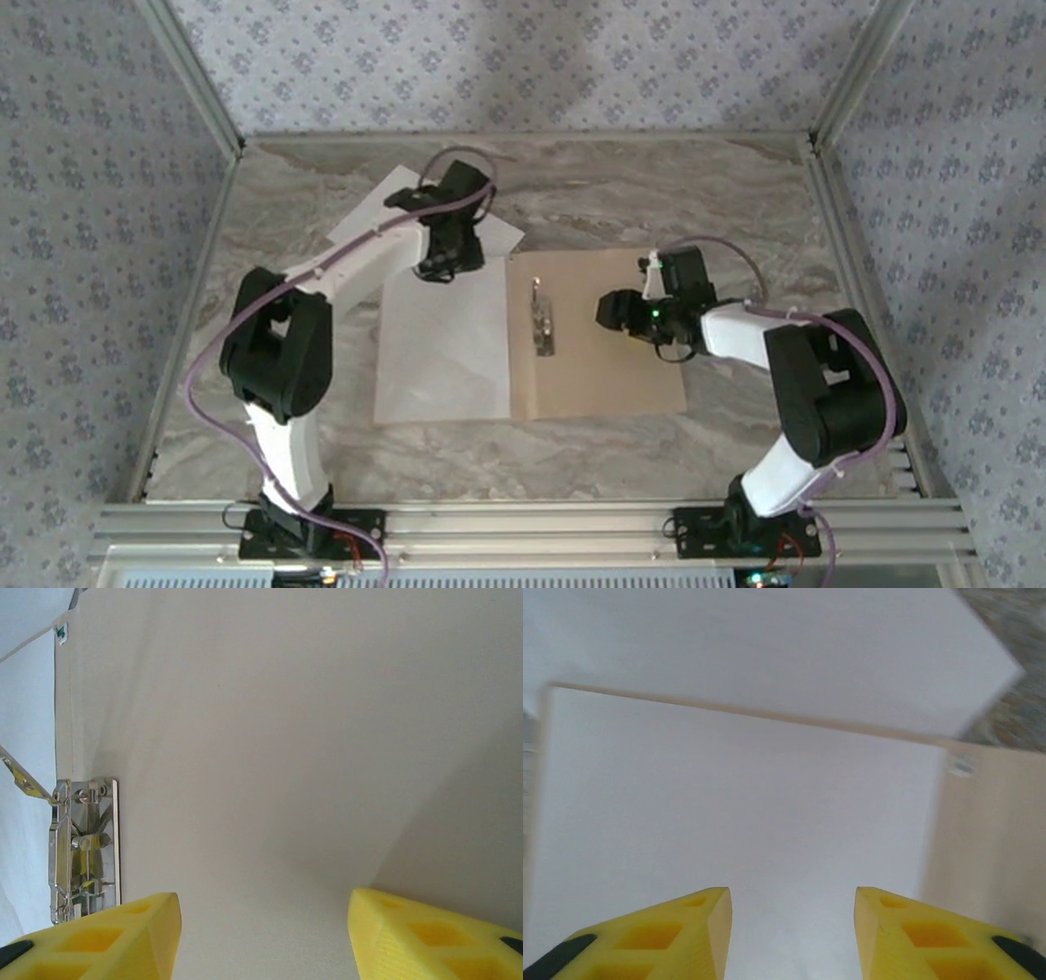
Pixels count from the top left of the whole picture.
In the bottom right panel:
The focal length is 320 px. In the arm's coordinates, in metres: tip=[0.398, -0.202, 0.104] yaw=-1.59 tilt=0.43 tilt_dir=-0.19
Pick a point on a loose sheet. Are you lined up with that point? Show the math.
Loose sheet: at (768, 653)
Spot straight below the gripper: (781, 845)
Gap right in the picture ≈ -0.007 m
Gap up in the picture ≈ 0.104 m
Picture right, in the arm's axes = (cos(yaw), sin(yaw)) = (cos(-1.59), sin(-1.59)) = (-0.019, -1.000)
Picture up, in the arm's axes = (-sin(yaw), cos(yaw)) = (1.000, -0.019)
Move = gap right × picture right + gap up × picture up = -0.007 × (-0.019, -1.000) + 0.104 × (1.000, -0.019) = (0.104, 0.005) m
New position = tip + move = (0.398, -0.202) + (0.104, 0.005) = (0.502, -0.197) m
Distance to move = √(0.104² + 0.005²) = 0.104 m
Lined up (within 0.02 m)? 0.104 ≥ 0.02, so no
